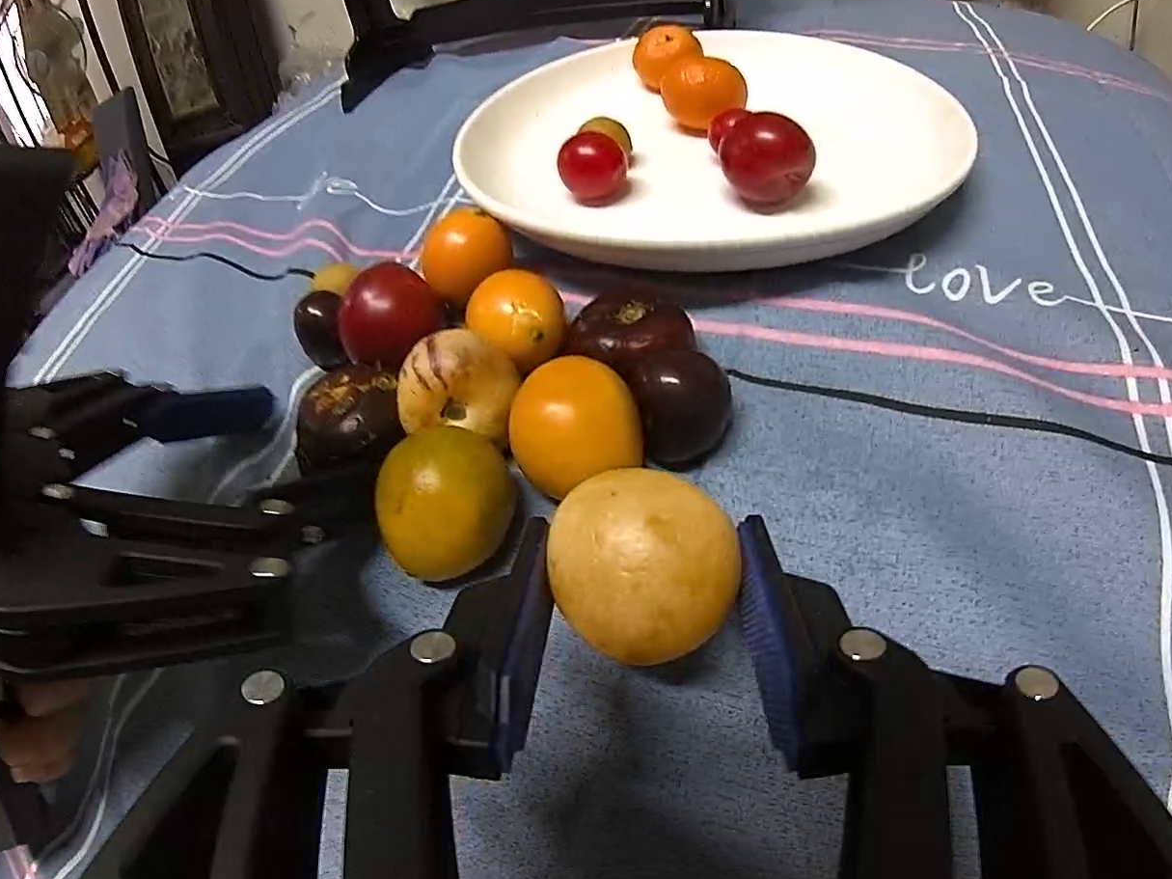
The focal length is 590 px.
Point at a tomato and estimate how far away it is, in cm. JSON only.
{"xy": [590, 161], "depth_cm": 24.1}
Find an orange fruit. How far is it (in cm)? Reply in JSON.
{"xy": [574, 422], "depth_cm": 14.9}
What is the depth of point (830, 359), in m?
0.184
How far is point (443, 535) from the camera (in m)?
0.135
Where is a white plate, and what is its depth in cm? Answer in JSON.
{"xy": [896, 143], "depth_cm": 26.3}
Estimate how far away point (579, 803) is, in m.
0.108
